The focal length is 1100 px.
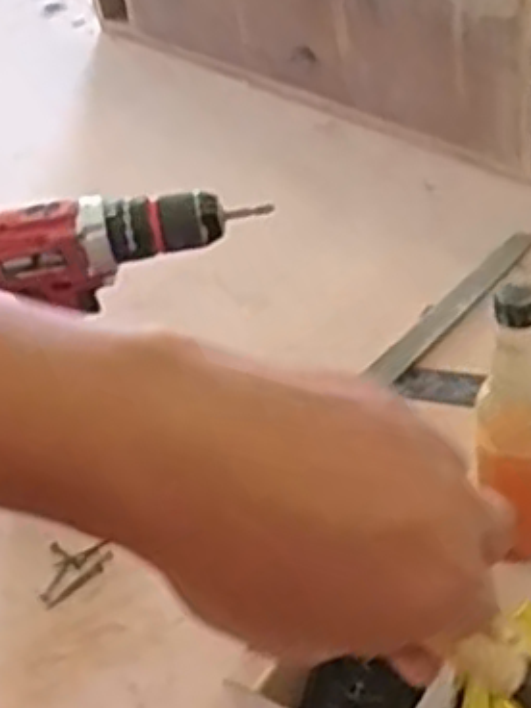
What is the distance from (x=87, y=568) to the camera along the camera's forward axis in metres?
0.803

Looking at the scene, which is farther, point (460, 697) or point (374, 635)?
point (460, 697)

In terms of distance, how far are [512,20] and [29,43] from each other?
805 millimetres

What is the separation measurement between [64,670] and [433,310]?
0.441m

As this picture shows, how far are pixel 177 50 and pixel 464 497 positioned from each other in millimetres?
1251

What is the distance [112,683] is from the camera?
0.729 metres

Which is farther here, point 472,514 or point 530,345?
point 530,345

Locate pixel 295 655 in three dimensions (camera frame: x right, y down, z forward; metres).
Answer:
(0.008, 0.079, 0.289)

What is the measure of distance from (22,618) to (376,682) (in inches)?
10.29

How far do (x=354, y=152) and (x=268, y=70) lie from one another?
201mm

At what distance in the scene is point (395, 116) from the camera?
1240mm

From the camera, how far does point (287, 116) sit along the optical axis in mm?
1315

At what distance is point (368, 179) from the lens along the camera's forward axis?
3.834 ft

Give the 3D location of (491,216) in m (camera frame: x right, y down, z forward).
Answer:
(0.228, -0.138, 1.101)

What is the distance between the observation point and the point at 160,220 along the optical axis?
0.785m

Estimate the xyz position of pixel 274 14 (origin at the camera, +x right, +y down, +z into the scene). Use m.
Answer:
(0.011, -0.398, 1.298)

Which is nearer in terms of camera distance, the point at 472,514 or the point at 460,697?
the point at 472,514

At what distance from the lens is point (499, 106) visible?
1.117 metres

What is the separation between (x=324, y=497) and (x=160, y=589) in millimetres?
532

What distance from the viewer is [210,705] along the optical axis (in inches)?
27.38

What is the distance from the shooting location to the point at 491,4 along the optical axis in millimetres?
1064
